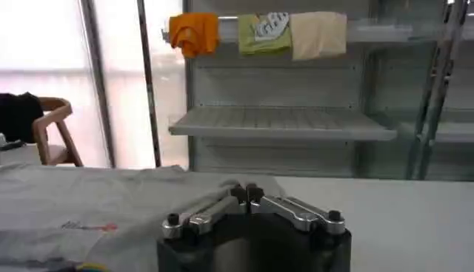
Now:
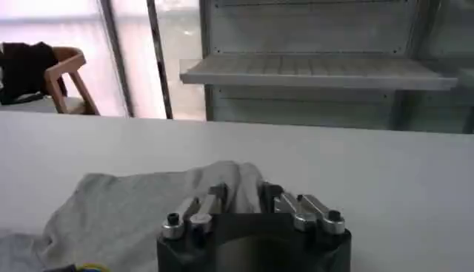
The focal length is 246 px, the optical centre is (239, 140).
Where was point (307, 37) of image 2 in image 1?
[278, 94]
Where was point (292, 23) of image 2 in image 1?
[265, 82]
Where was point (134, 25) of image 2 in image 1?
[121, 79]
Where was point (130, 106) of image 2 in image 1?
[112, 152]
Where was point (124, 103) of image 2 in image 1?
[105, 150]
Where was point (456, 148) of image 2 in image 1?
[381, 190]
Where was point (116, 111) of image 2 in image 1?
[97, 158]
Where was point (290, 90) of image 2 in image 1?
[266, 138]
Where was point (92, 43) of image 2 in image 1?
[79, 94]
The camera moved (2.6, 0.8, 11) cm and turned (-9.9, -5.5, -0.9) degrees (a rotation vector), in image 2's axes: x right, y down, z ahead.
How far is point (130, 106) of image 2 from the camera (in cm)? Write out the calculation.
In image 1: (112, 152)
Lens distortion: small
Corrected for the turn = (112, 152) rotated by (9.9, 5.5, 0.9) degrees = (140, 108)
Disparity in x = 140 - 130 = 10 px
Pixels from centre = 140 - 239 = -99 px
Depth = (focal length * move right - pixels from centre * move ahead) / disparity = (246 * 2.6 - (-99) * 11) / 10 = (639.6 - (-1089)) / 10 = 1728.6 / 10 = 172.9 cm
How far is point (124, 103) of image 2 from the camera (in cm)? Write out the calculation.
In image 1: (105, 150)
Lens distortion: small
Corrected for the turn = (105, 150) rotated by (9.9, 5.5, 0.9) degrees = (133, 106)
Disparity in x = 133 - 124 = 9 px, too small to triangulate
Depth by eye ~ 176.1 cm
